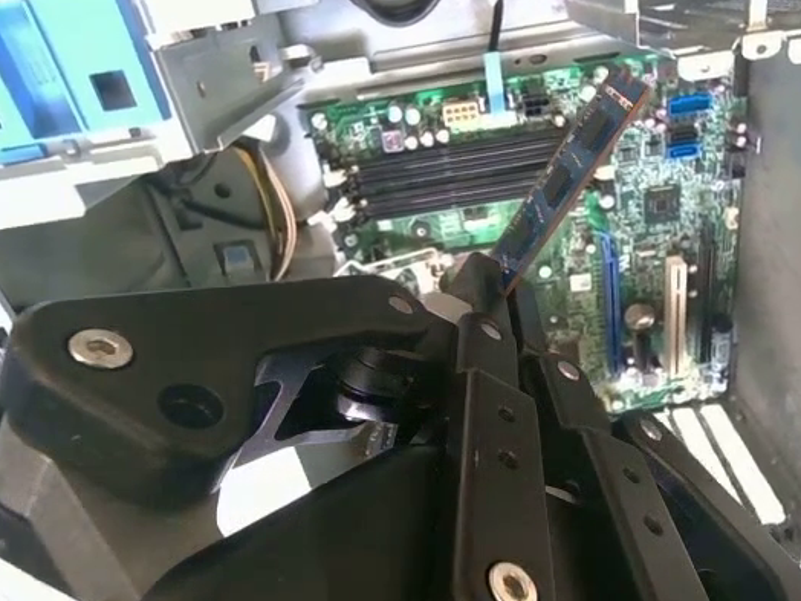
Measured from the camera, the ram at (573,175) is 0.141 meters away.
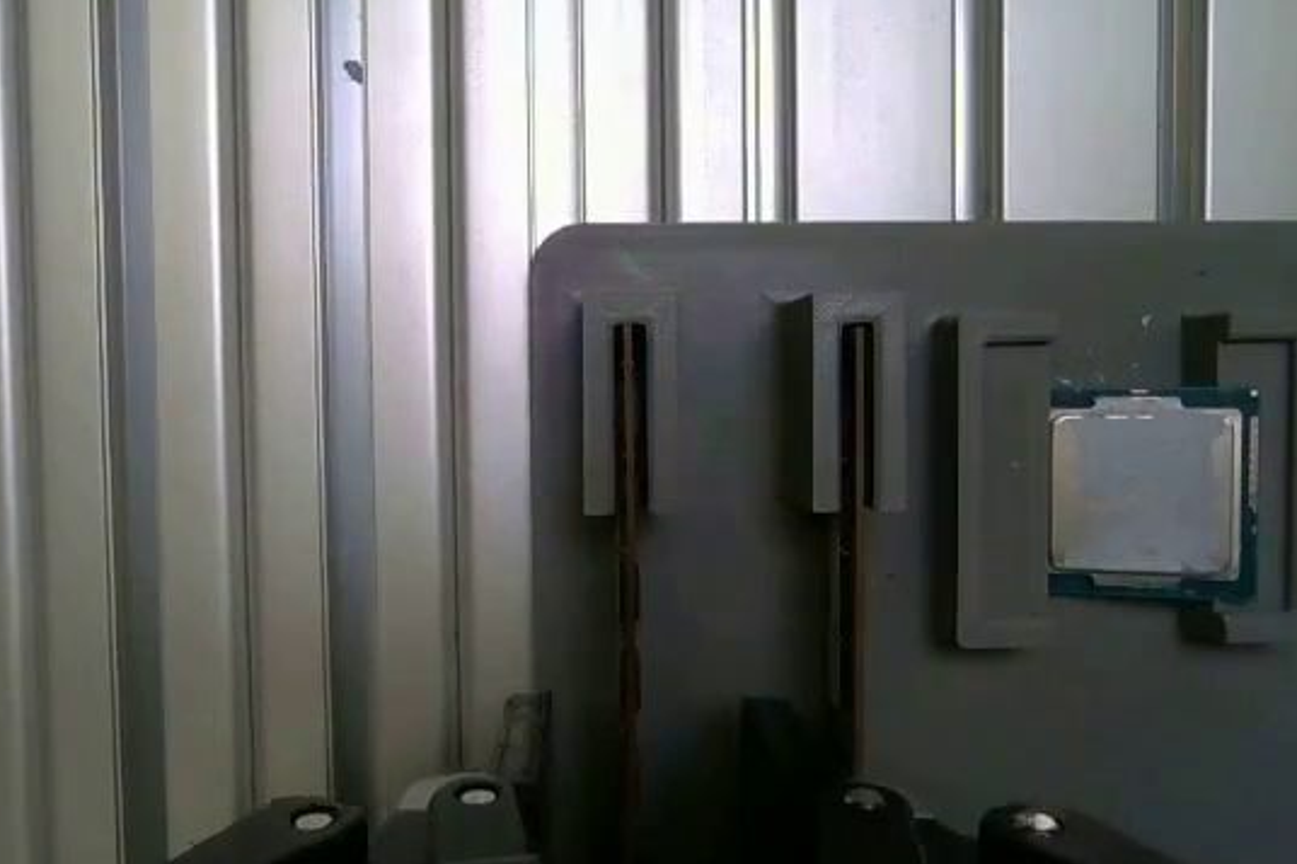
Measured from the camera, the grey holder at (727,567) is 0.173 meters away.
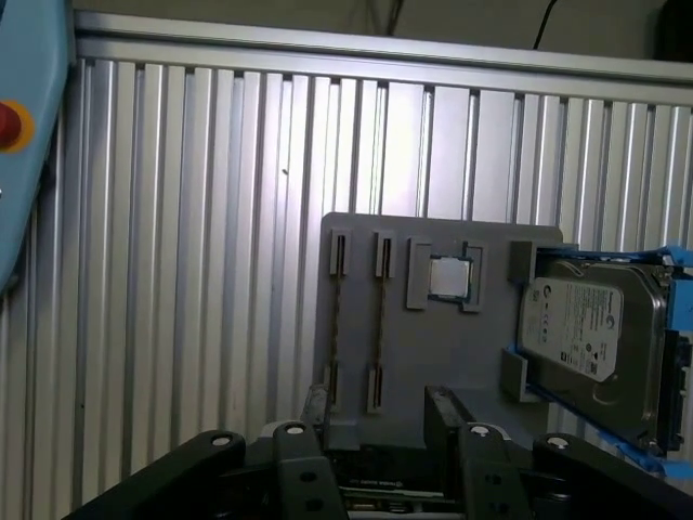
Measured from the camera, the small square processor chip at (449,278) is 0.352 meters away.
